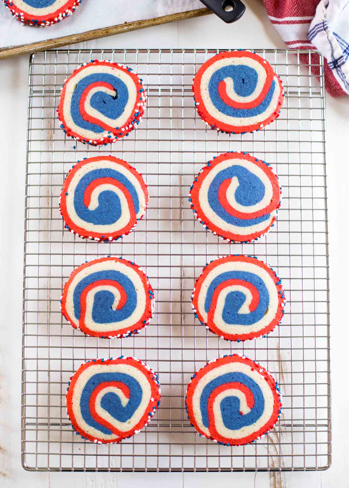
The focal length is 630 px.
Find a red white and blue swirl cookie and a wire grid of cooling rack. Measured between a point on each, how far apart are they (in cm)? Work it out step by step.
Red white and blue swirl cookie: pixel (112, 399), depth ~ 57.0 cm
Wire grid of cooling rack: pixel (180, 269), depth ~ 61.6 cm
Gap across the image ~ 13.1 cm
Depth gap = 61.6 - 57.0 = 4.6 cm
Distance = sqrt(gap across the image**2 + depth gap**2) = sqrt(13.1**2 + 4.6**2) = 13.9 cm
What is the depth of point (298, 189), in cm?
62.4
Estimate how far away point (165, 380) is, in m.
0.609
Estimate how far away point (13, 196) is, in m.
0.625
